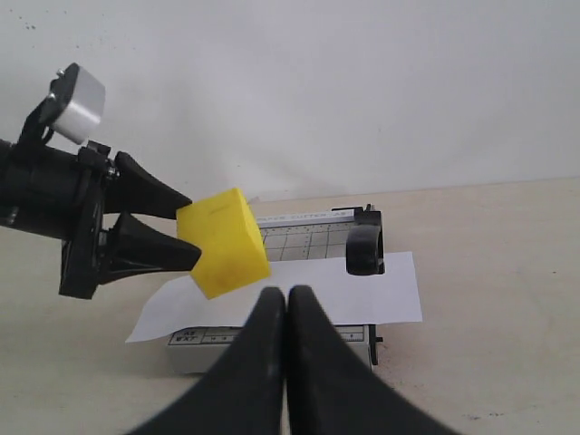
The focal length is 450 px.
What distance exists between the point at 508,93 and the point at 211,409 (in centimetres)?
62.4

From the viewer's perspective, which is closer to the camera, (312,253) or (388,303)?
(388,303)

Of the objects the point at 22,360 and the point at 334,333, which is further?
the point at 22,360

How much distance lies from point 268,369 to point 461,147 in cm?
61.3

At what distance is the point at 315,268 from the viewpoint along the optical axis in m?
0.46

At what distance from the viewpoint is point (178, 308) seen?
0.44m

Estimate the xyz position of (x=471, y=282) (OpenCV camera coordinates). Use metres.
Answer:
(0.187, 0.085, 0.459)

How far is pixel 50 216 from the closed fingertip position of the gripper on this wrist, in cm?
23.6

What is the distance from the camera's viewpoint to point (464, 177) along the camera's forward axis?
2.128 feet

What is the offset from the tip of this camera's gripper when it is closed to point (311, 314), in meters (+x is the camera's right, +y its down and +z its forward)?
(0.006, -0.007, -0.022)

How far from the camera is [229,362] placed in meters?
0.08

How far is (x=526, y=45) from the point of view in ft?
1.83

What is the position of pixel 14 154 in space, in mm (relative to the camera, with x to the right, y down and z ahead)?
(-174, -28, 286)

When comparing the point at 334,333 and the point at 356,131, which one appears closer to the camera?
the point at 334,333

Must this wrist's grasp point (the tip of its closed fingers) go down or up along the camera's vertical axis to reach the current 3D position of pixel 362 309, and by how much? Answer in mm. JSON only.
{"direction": "down", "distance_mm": 64}

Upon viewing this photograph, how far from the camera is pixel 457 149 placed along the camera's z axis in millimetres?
633

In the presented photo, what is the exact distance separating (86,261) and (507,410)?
1.013ft

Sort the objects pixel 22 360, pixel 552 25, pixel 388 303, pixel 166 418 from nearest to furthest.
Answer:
1. pixel 166 418
2. pixel 388 303
3. pixel 22 360
4. pixel 552 25

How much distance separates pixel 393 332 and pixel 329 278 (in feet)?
0.25

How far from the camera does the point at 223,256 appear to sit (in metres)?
0.34

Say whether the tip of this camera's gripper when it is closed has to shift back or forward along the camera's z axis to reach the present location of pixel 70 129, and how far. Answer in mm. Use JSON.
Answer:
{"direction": "forward", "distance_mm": 158}

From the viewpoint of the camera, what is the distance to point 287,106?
2.129 feet

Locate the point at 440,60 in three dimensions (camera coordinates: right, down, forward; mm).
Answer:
(197, -180, 583)

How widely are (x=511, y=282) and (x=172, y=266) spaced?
33.2 cm

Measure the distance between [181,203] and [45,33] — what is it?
18.61 inches

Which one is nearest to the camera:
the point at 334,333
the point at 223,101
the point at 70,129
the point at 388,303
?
the point at 334,333

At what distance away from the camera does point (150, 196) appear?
14.28 inches
